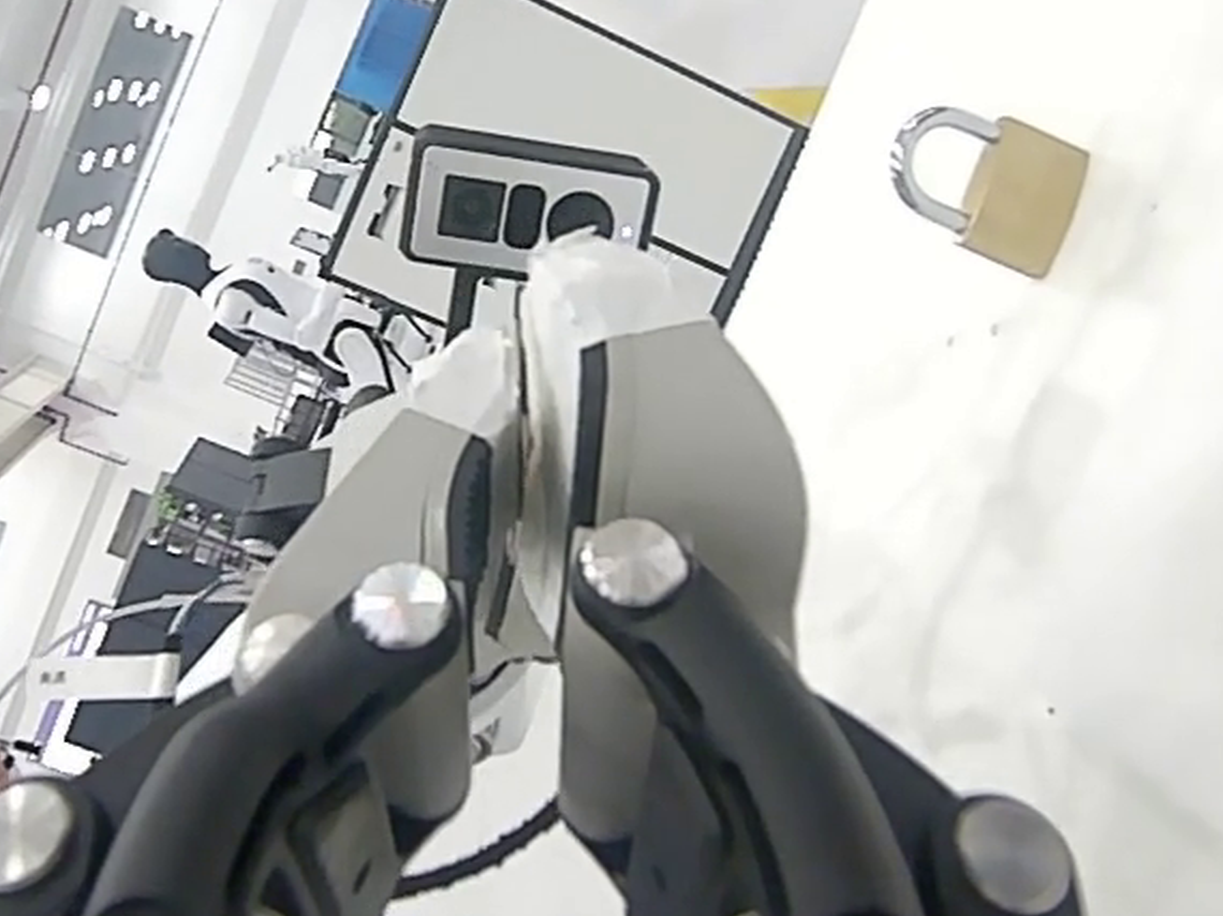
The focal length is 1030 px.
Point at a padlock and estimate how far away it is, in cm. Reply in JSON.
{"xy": [1022, 196], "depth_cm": 33.4}
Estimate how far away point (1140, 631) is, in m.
0.249
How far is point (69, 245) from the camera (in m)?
6.001
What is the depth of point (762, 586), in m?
0.101
